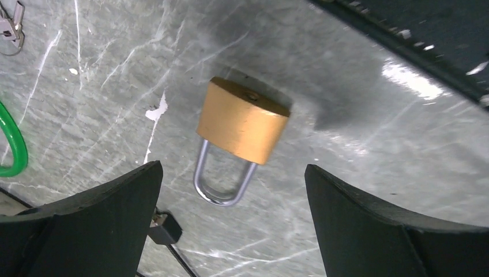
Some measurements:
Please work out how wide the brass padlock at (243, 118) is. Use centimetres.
about 5.4 centimetres
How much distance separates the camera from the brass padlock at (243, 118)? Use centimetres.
about 15.9 centimetres
